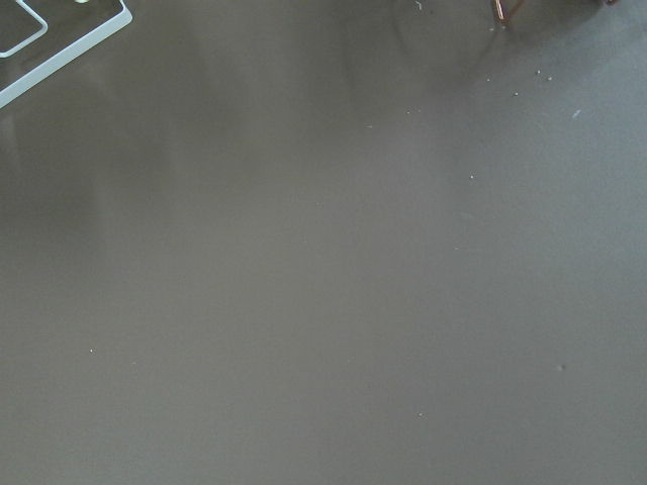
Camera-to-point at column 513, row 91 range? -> Roughly 14.5 in.
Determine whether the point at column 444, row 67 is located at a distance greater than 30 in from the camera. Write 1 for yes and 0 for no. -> 0
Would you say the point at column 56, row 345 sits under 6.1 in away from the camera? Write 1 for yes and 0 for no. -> 0
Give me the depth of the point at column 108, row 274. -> Estimated at 14.0 in.
